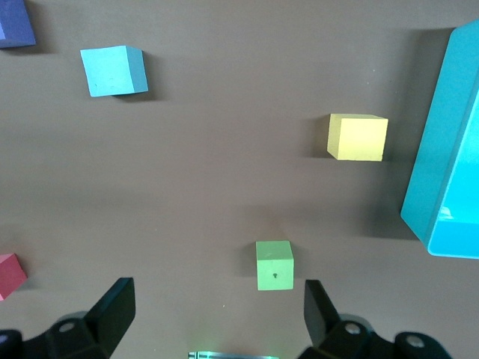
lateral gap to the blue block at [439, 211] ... right: 28.2 centimeters
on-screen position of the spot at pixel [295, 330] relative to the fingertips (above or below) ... below
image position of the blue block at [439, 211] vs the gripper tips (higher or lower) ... higher
